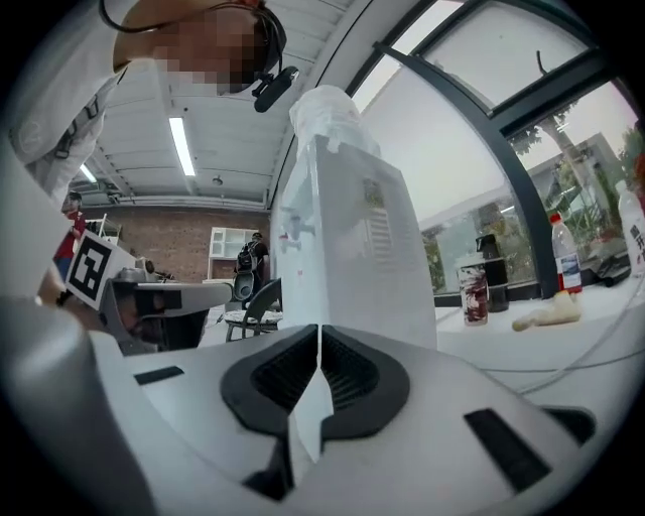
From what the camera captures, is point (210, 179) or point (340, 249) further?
point (210, 179)

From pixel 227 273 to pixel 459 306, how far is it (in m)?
3.59

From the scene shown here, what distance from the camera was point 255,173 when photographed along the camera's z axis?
2783mm

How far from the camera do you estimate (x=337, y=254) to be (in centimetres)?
21.2

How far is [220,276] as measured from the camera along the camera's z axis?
9.389 ft

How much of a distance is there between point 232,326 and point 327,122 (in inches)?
33.98

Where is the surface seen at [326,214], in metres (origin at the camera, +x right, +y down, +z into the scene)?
(0.006, -0.059, 0.221)

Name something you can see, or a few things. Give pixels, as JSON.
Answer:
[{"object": "water dispenser", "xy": [352, 251]}]

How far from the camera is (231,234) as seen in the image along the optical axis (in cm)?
299.6

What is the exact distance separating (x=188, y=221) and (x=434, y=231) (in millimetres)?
4272

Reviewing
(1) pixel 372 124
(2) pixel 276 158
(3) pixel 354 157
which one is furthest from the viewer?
(2) pixel 276 158

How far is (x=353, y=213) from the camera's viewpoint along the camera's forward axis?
0.800ft

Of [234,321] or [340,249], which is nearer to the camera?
[340,249]

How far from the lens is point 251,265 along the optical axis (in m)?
2.18

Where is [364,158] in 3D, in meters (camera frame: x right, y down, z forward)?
(0.094, -0.211, 0.300)

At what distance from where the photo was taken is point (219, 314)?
2239 mm

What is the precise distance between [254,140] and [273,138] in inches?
12.66

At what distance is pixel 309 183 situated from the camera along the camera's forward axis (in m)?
0.28
